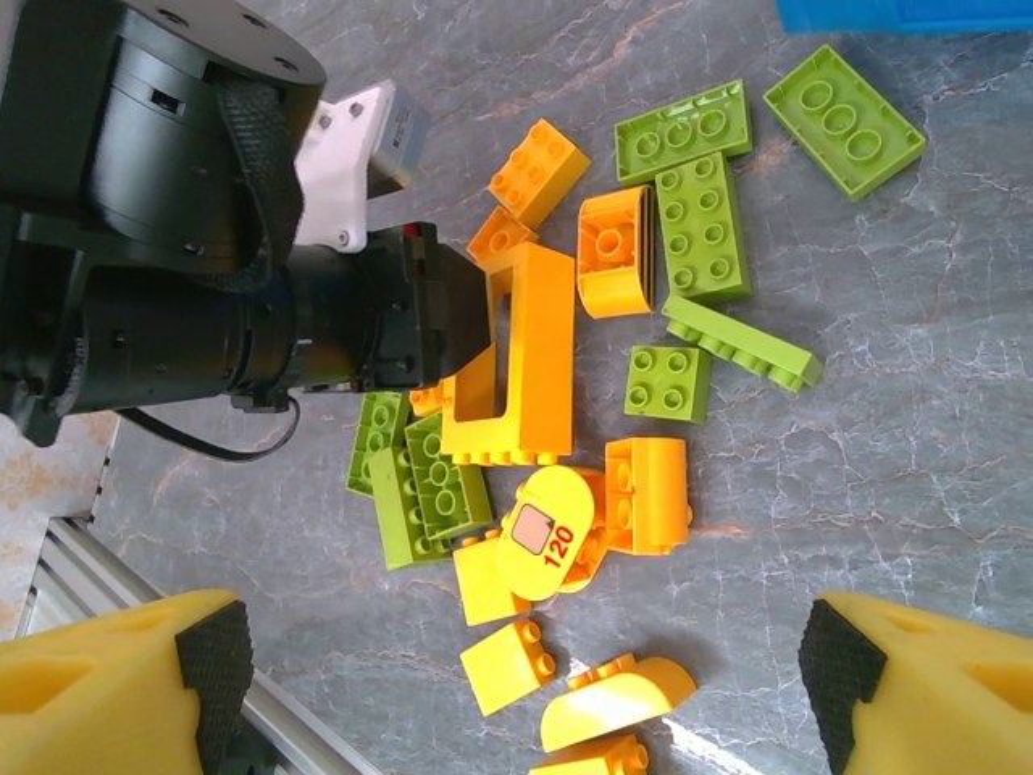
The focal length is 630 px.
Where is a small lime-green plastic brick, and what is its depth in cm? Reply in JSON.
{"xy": [762, 354], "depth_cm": 24.3}
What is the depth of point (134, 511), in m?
0.553
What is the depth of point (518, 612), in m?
0.307
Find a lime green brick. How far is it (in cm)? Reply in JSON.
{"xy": [669, 378], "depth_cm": 27.6}
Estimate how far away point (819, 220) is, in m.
0.269
